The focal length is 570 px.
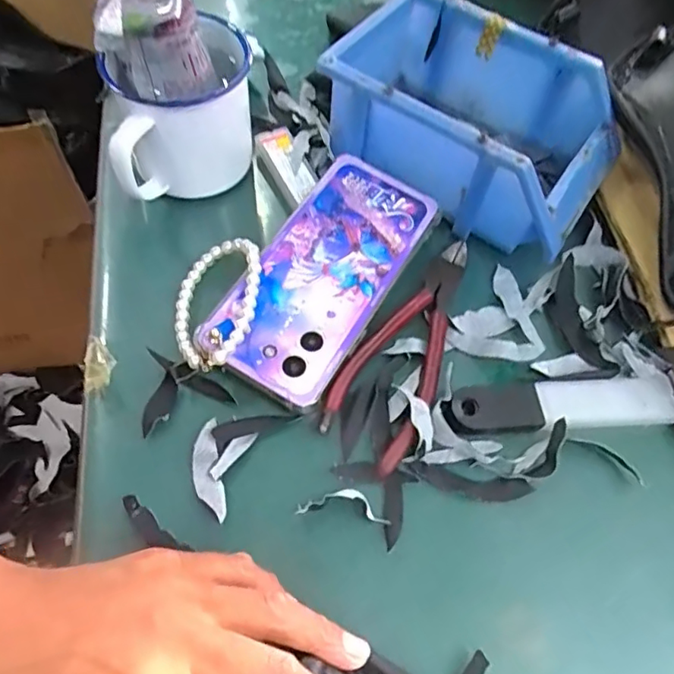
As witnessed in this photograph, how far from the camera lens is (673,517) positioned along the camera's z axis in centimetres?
29.3

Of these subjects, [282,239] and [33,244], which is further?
[33,244]

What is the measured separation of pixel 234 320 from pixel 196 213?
0.110 m

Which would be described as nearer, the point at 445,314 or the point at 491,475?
the point at 491,475

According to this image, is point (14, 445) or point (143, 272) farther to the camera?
point (14, 445)

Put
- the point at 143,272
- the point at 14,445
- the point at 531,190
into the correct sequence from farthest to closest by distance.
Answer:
the point at 14,445, the point at 143,272, the point at 531,190

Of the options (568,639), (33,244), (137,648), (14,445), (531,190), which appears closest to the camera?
(137,648)

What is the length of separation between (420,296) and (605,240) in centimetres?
14.2

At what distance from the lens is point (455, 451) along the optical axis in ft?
0.999

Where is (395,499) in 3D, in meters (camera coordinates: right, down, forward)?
(0.030, 0.082, 0.287)

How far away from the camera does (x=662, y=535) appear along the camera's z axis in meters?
0.290

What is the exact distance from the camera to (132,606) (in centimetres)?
20.0

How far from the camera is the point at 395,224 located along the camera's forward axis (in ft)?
1.173

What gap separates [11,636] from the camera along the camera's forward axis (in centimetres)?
18.8

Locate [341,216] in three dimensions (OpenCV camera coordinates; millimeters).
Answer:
(3, -75, 355)

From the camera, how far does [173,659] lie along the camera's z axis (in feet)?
0.625

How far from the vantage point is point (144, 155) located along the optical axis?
0.356 metres

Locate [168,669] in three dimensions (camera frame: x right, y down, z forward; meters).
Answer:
(-0.055, 0.109, 0.186)

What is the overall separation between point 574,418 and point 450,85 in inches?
10.27

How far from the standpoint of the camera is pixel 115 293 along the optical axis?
34.5cm

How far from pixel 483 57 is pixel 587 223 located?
0.136 meters

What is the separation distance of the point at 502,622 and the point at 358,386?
135 millimetres

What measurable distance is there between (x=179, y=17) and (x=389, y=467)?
268mm
